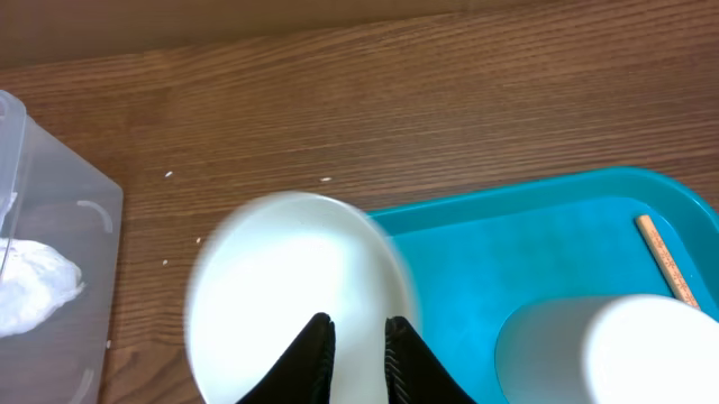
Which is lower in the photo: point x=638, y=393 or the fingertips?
point x=638, y=393
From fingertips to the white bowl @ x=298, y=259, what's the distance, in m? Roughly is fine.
0.11
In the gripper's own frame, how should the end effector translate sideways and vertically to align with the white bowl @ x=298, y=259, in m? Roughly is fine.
left 0.03, down 0.04
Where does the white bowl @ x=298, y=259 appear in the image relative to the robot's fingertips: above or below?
above
